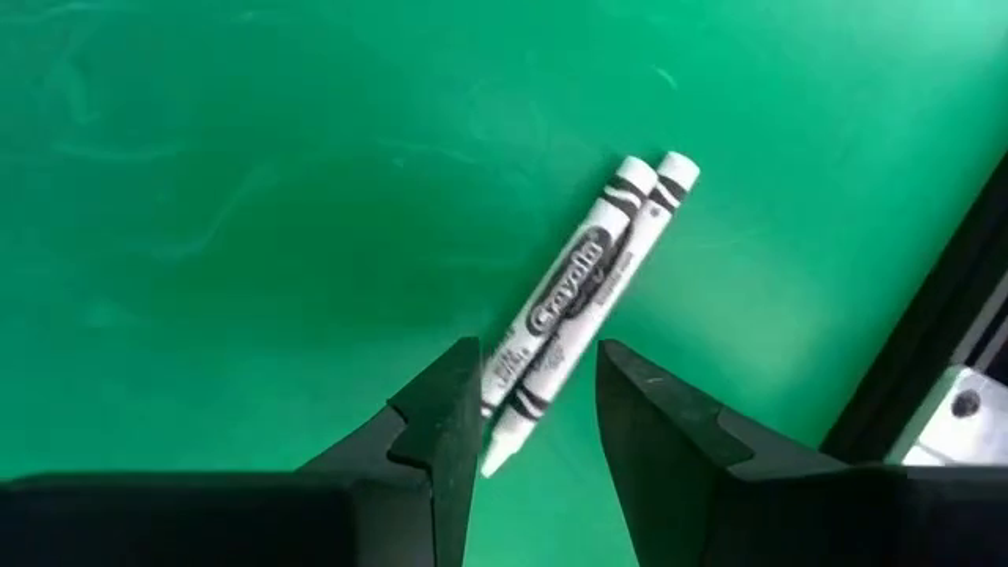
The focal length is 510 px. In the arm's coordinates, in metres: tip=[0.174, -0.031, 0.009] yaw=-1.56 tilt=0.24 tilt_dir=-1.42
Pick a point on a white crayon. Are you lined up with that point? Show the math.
White crayon: pixel (544, 380)
Spot straight below the gripper: (530, 337)
Offset right in the image ≈ 0.003 m
Offset up in the image ≈ -0.012 m
Image right, in the arm's axes = (cos(yaw), sin(yaw)) = (cos(-1.56), sin(-1.56)) = (0.011, -1.000)
Image up, in the arm's axes = (-sin(yaw), cos(yaw)) = (1.000, 0.011)
Move = offset right * image right + offset up * image up = 0.003 * (0.011, -1.000) + (-0.012) * (1.000, 0.011) = (-0.012, -0.003) m
Target = tip + move = (0.174, -0.031) + (-0.012, -0.003) = (0.162, -0.034) m
Length of the move = sqrt((-0.012)^2 + (-0.003)^2) = 0.012 m
Lined up (within 0.02 m)? 0.012 < 0.02, so yes
